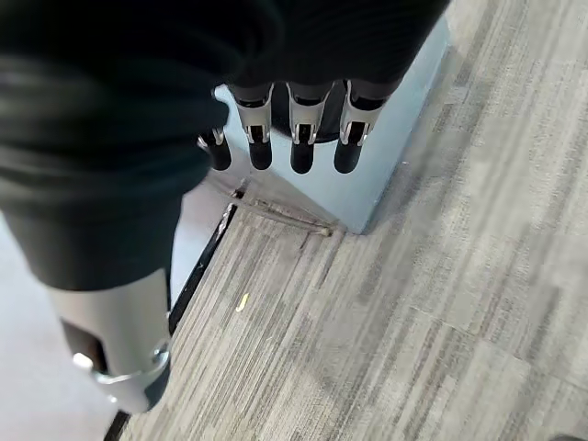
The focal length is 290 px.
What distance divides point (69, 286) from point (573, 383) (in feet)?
2.064

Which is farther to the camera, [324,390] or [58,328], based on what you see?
[58,328]

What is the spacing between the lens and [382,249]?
0.665 metres

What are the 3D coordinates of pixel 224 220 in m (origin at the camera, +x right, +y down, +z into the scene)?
(-0.195, -0.051, 1.015)

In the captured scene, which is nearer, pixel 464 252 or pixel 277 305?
pixel 464 252

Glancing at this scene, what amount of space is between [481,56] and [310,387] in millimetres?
860

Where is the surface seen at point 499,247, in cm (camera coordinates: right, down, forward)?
(39.9, 2.4, 53.0)

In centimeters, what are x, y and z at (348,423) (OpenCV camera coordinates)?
(14.2, 39.0, 60.2)

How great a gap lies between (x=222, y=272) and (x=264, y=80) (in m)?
0.947

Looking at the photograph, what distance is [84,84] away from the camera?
0.146 feet

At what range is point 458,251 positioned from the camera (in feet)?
1.865

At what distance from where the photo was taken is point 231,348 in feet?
2.865

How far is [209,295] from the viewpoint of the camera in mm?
998

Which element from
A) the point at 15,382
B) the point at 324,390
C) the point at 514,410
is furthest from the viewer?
the point at 15,382

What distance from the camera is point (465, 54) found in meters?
0.687

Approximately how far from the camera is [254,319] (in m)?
0.850

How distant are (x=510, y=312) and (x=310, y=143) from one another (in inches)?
20.86

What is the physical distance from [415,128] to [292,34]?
75.2 centimetres

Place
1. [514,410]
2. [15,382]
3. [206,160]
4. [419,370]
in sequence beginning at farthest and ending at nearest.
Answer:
[15,382], [419,370], [514,410], [206,160]

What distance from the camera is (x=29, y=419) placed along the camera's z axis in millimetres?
817

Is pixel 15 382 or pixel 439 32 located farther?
pixel 15 382

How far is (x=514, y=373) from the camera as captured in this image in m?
0.464

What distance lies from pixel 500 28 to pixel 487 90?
168 mm
